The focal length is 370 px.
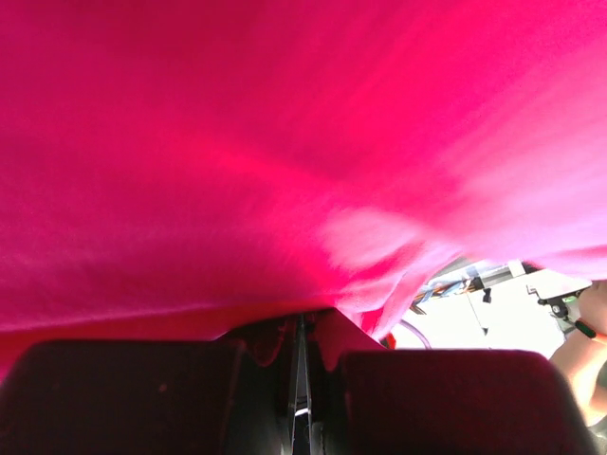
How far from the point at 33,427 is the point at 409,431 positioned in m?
0.030

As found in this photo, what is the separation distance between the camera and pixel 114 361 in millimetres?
33

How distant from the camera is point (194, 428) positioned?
0.031m

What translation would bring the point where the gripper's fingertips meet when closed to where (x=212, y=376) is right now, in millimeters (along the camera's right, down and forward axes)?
(-7, -6, -115)

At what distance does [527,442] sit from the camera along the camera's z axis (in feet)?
0.093

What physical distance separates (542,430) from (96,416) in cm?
3.6

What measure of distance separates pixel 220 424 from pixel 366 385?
1.3 centimetres

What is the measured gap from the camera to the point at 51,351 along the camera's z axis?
34 millimetres

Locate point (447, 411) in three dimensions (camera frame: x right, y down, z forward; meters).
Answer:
(0.012, 0.015, 0.030)

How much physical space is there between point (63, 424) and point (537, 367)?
0.133 feet

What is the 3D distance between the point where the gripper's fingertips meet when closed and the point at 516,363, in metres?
0.119

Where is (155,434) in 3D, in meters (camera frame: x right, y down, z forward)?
(-0.013, 0.017, 0.031)

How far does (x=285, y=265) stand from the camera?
0.313 ft

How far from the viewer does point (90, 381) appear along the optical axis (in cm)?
3.2

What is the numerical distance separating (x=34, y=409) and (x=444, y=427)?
0.110 feet

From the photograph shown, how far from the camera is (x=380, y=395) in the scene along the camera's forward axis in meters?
0.033

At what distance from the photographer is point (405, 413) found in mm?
31

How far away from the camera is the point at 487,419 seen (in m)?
0.030

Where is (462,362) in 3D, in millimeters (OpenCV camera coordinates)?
(14, 12, 33)
